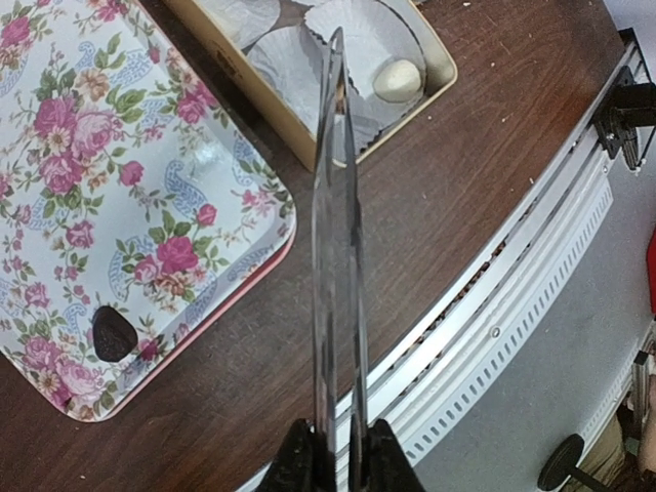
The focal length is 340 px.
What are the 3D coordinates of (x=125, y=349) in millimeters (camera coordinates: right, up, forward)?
(-127, -56, 176)

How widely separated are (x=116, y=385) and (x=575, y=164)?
487mm

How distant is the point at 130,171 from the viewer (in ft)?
0.581

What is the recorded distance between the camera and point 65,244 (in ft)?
0.547

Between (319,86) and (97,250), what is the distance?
17.4cm

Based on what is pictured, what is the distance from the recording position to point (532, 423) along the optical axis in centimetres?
36.5

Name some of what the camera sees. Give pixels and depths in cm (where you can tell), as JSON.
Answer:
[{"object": "tray", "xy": [154, 154], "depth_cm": 18.1}, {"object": "tin", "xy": [297, 149]}, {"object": "chocolate", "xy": [113, 334], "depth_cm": 17.2}, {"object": "paper cup", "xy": [374, 41], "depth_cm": 22.0}]

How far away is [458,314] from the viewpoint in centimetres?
28.8

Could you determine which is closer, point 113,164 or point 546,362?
point 113,164

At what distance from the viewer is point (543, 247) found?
0.318 meters

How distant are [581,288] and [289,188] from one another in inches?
14.82

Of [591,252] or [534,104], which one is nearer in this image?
[534,104]

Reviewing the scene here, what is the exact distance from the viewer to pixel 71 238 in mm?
168

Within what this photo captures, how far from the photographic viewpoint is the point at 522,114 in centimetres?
28.9

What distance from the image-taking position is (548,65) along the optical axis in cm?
29.9

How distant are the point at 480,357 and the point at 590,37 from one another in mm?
464

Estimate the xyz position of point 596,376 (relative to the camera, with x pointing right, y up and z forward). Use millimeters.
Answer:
(414, -193, 422)

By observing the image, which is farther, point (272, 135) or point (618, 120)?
point (618, 120)
